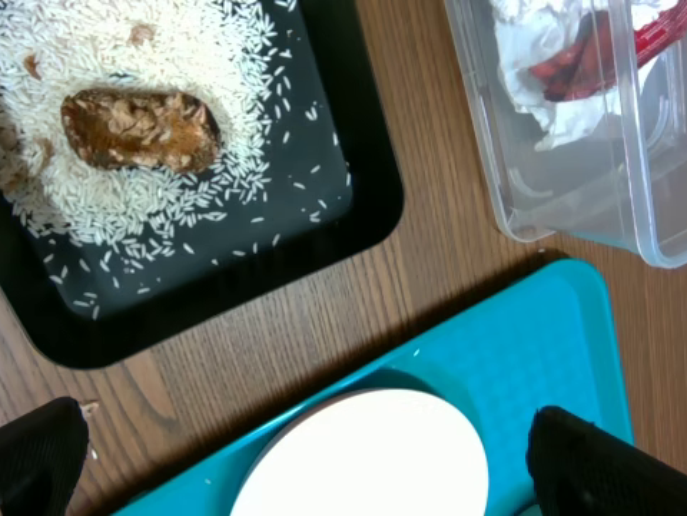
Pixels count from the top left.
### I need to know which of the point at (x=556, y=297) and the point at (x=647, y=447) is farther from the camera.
point at (x=647, y=447)

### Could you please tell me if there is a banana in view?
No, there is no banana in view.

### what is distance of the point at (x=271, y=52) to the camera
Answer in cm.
23.8

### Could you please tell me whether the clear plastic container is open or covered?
The clear plastic container appears to be open.

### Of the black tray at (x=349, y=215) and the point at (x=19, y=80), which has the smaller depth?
point at (x=19, y=80)

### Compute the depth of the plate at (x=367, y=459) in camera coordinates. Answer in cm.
30.7

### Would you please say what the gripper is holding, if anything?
The gripper does not appear to be holding anything.

